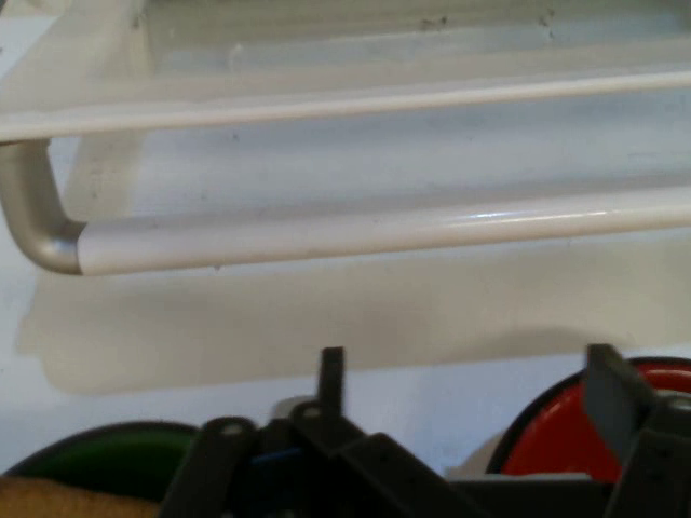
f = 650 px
the spot at (165,230) range from camera	22.1 cm
true distance the spot at (522,350) to the spot at (624,99)	17.6 cm
nearest to cam (the spot at (522,350)|the spot at (99,467))	the spot at (99,467)
depth margin the spot at (444,128) over the spot at (43,228)	16.8 cm
